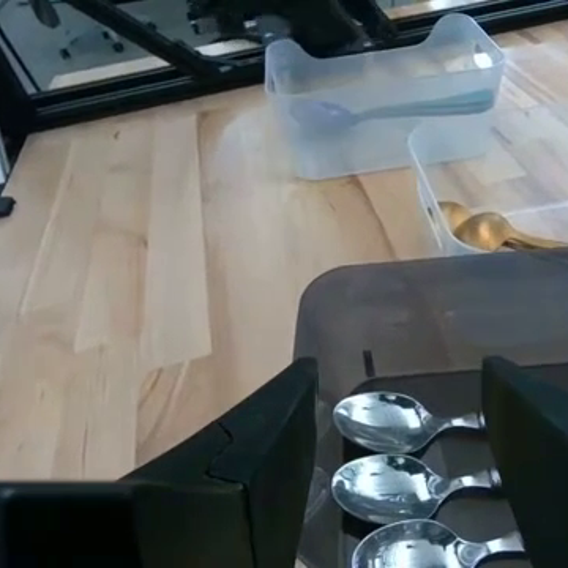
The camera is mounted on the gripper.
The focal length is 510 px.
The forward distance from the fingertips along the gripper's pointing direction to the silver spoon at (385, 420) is 0.119 m.
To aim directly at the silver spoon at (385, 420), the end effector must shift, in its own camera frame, down.
